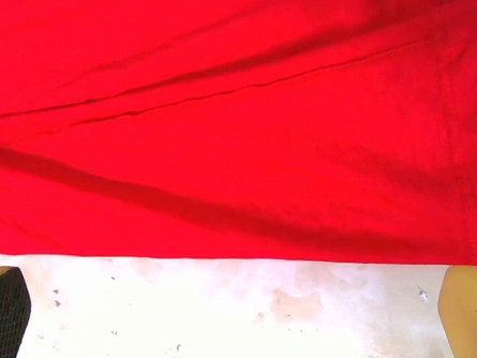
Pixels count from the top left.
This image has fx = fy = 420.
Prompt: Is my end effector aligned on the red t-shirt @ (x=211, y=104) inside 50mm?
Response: yes

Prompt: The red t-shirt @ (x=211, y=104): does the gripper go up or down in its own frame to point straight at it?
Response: down

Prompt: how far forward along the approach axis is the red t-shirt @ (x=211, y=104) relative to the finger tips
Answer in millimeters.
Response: 167mm

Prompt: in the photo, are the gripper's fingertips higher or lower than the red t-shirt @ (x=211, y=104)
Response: lower

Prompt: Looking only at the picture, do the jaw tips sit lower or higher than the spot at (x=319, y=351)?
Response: higher

